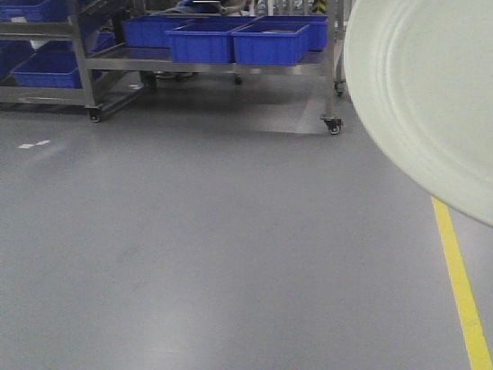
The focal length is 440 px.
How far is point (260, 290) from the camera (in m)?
1.371
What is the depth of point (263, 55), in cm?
239.0
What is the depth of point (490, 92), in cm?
24.3
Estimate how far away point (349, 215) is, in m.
1.739
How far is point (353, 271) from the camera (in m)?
1.425
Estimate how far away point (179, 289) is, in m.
1.382
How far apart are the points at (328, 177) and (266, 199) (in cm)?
33.5
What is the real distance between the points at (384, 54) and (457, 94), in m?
0.051
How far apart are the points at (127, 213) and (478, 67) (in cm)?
178.0
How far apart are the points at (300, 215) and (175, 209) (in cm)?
50.7
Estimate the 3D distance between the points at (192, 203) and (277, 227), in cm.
40.6
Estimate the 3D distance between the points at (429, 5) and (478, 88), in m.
0.072
